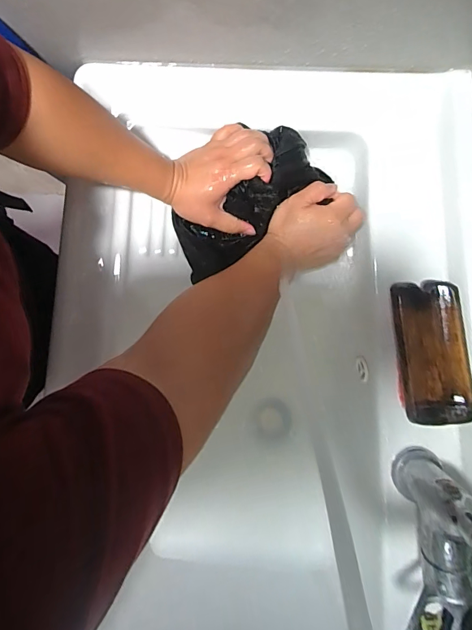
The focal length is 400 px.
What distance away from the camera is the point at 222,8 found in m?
0.313

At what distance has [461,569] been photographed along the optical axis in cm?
42.6

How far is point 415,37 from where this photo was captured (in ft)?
1.199

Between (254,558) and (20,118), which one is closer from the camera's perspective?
(20,118)

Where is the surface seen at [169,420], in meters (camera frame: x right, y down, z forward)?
(-0.044, 0.057, 0.279)

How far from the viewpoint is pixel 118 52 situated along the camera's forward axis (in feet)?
1.267

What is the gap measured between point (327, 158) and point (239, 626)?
1.778ft

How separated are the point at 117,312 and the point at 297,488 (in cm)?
38.6

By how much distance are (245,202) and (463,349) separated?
264 millimetres

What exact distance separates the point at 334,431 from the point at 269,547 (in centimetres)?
18.3

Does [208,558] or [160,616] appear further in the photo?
[208,558]

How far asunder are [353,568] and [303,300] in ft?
1.137

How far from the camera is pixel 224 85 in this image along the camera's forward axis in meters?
0.422

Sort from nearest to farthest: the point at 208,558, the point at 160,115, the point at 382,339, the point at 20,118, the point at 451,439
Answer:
the point at 20,118 < the point at 160,115 < the point at 451,439 < the point at 382,339 < the point at 208,558

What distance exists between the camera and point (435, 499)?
439 millimetres

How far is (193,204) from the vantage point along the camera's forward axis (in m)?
0.426

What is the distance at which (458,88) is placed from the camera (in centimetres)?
43.2

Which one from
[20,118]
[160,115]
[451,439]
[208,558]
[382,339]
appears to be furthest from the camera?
[208,558]

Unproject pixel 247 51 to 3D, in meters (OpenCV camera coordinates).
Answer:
(0.013, -0.299, 0.385)

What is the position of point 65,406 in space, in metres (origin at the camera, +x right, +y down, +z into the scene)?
(-0.106, 0.047, 0.260)

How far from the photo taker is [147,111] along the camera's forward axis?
0.430 m

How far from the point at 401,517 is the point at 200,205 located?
383 mm
